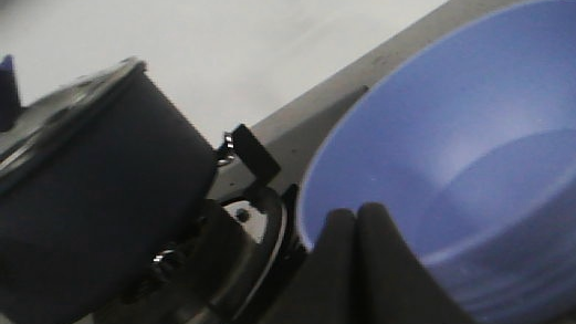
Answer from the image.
Aligning the TCP with the blue bowl at column 520, row 156 requires a shift to the right.
The z-distance from the camera to the blue bowl at column 520, row 156 is 27.1 cm.
